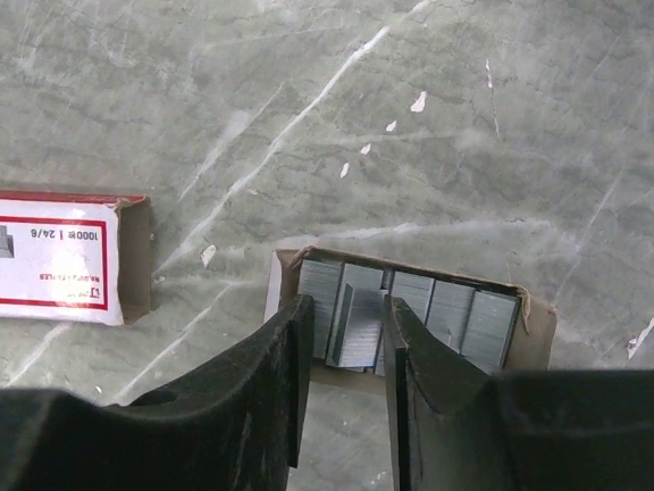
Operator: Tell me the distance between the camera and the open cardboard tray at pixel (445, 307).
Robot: Around 14.6 cm.
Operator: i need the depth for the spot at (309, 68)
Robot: 15.1 cm.
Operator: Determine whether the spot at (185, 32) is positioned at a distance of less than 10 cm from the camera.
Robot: Nope.
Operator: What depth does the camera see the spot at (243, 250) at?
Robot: About 16.3 cm.
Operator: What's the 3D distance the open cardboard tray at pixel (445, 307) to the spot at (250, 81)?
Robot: It's about 9.1 cm.
